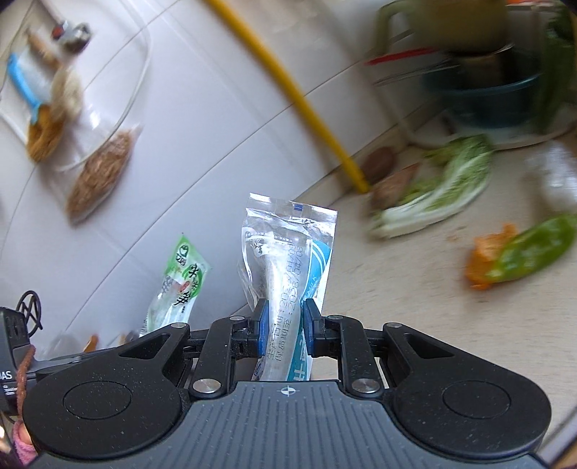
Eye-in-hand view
Of the point at (288, 151) and the point at (480, 189), the camera is farther from the point at (288, 151).
Weighing the point at (382, 195) against the point at (454, 245) for camera distance, the nearer is the point at (454, 245).
The depth of the point at (382, 320) is 24.8 centimetres.
The distance between the camera and the point at (310, 34) comes out to 30.8 centimetres.
The Euclidean distance from the point at (382, 195) to the point at (310, 34) measures 26.1 centimetres.
